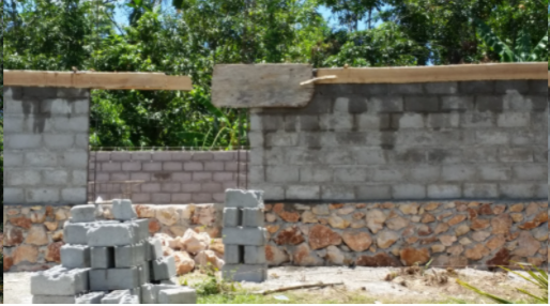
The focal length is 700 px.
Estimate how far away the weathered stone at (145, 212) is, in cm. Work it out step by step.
Endpoints: (135, 211), (155, 211)
Real size ≈ 26.0 cm
Size in pixels = 155 − 135 = 20 px
Distance from the camera = focal length × real size / size in pixels = 700 × 26.0 / 20 = 910.0 cm
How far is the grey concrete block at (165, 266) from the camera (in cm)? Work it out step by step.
Endpoints: (164, 256), (164, 280)
Real size ≈ 23.5 cm
Size in pixels = 280 − 256 = 24 px
Distance from the camera = focal length × real size / size in pixels = 700 × 23.5 / 24 = 685.4 cm
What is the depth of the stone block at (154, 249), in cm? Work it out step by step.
Endpoints: (154, 237), (154, 259)
Real size ≈ 21.6 cm
Size in pixels = 259 − 237 = 22 px
Distance from the camera = focal length × real size / size in pixels = 700 × 21.6 / 22 = 687.3 cm
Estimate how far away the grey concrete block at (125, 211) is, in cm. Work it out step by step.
Endpoints: (111, 211), (135, 211)
Real size ≈ 23.7 cm
Size in pixels = 135 − 111 = 24 px
Distance from the camera = focal length × real size / size in pixels = 700 × 23.7 / 24 = 691.2 cm
